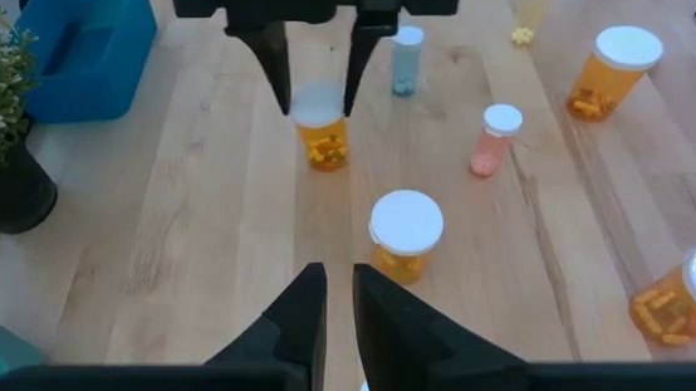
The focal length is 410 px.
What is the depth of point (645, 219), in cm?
30.4
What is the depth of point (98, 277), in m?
0.339
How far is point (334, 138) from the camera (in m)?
0.329
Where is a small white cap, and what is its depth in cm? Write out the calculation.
Position in the image: (407, 225)
Opposite edges: (371, 215), (442, 230)
Size in the image = √((442 − 371)² + (230 − 215)²) = 73 px
Physical size ≈ 4.4 cm
Distance = focal length × physical size / size in the image = 410 × 4.4 / 73 = 24.7 cm
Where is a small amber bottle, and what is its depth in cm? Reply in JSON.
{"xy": [667, 307], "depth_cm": 24.3}
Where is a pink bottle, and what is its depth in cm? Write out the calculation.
Position in the image: (503, 115)
Opposite edges: (480, 133), (506, 147)
Size in the image = √((506 − 480)² + (147 − 133)²) = 30 px
Physical size ≈ 2.3 cm
Distance = focal length × physical size / size in the image = 410 × 2.3 / 30 = 31.4 cm
